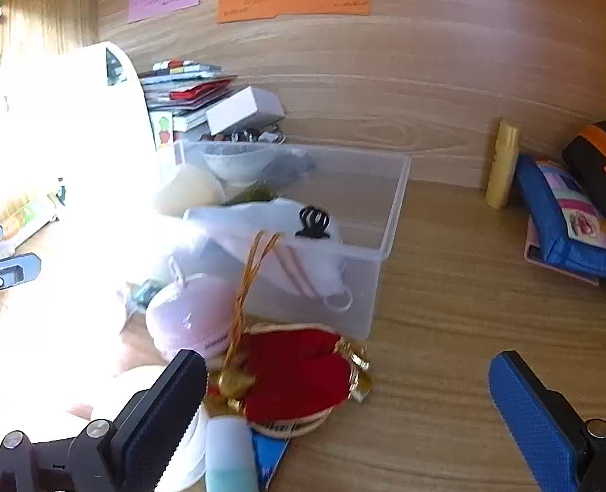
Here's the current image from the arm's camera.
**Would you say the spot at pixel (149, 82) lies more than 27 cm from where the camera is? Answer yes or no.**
yes

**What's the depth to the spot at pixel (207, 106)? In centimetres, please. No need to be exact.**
41 cm.

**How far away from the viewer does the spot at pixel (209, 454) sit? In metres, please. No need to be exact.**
0.14 m or so.

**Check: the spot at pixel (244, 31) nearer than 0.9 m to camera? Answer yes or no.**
yes

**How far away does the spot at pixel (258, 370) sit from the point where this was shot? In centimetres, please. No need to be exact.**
It's about 19 cm away.

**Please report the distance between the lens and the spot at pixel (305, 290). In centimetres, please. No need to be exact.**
Roughly 21 cm.

